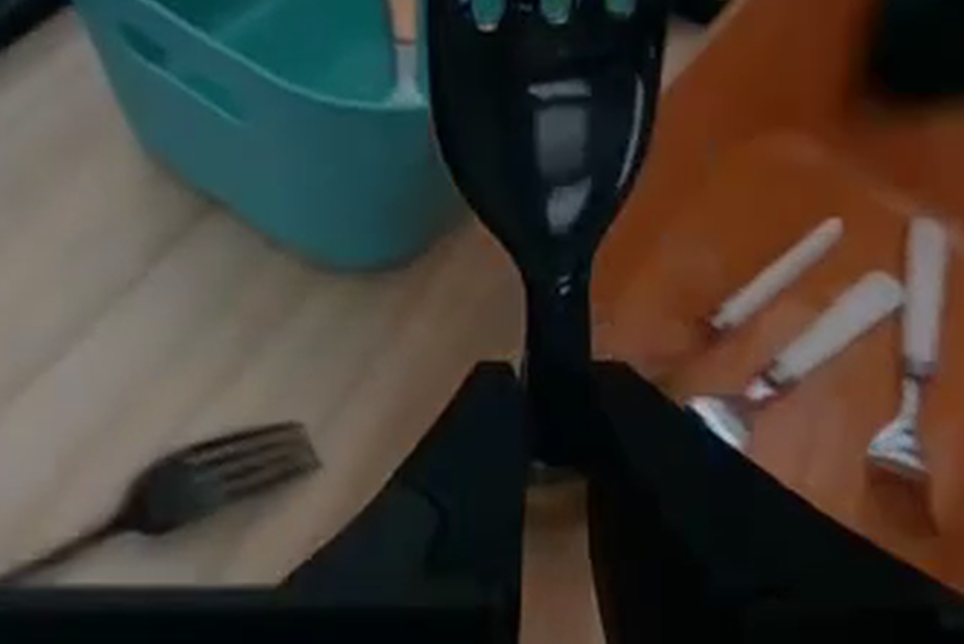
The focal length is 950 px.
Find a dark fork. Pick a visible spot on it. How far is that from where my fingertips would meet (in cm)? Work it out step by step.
Where the fingertips would meet: at (568, 418), depth: about 11.0 cm
Dark fork: at (543, 85), depth: about 10.8 cm
Forward = object depth - fingertip depth = 10.8 - 11.0 = -0.2 cm
Right of the fingertips: about -0.3 cm
Down from the fingertips: about -3.8 cm
Total distance = sqrt(forward^2 + right^2 + down^2) = sqrt((-0.2)^2 + (-0.3)^2 + (-3.8)^2) = 3.8 cm
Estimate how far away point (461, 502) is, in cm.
7.1
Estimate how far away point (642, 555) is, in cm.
7.8
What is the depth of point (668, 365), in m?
0.383
